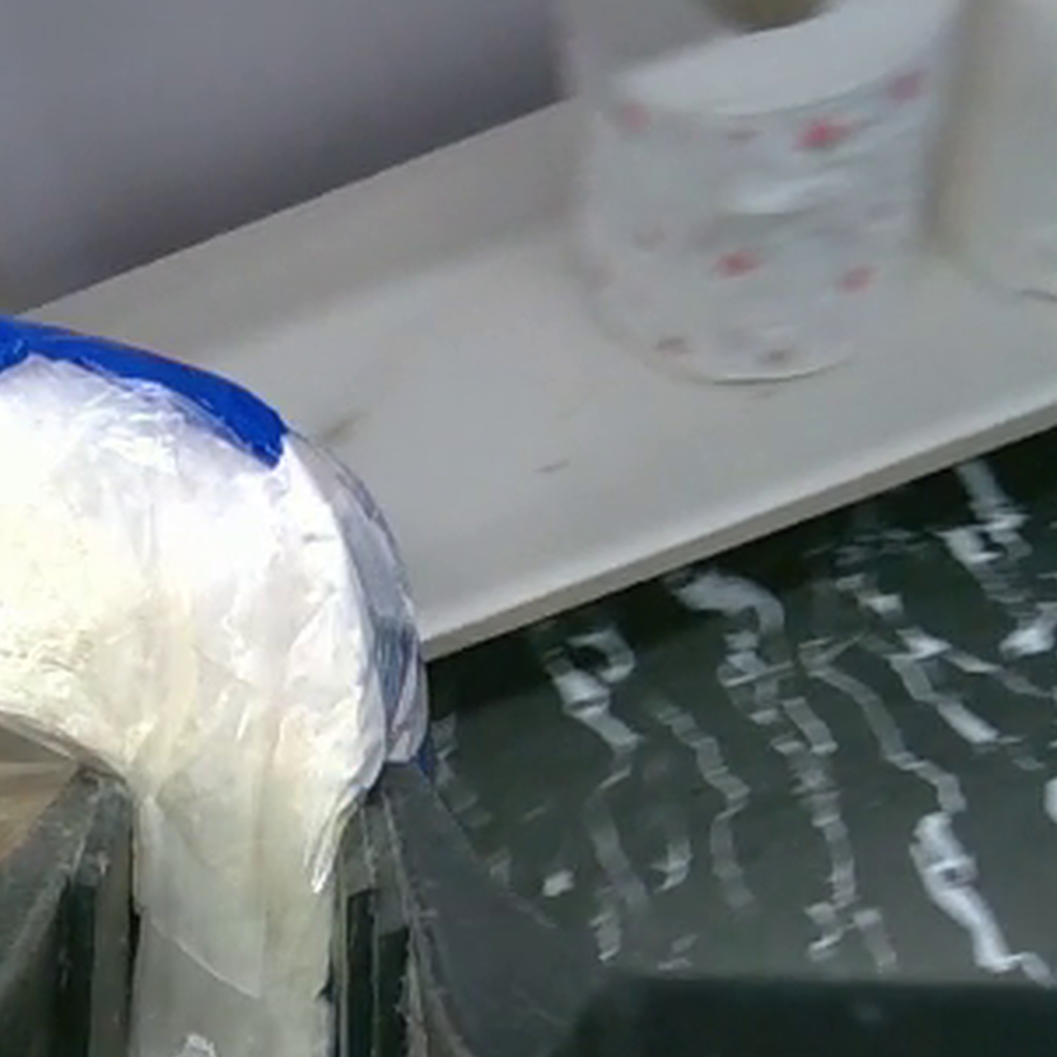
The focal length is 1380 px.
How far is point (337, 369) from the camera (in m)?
0.496
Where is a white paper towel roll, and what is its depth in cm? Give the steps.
Position in the image: (761, 12)
Opposite edges: (567, 72), (928, 142)
Size in the image = sqrt((928 - 567)**2 + (142 - 72)**2) = 368 px
True size ~ 10.3 cm
Depth = focal length * true size / size in the image = 1380 * 10.3 / 368 = 38.6 cm
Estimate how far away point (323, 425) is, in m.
0.486
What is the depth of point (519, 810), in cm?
47.6
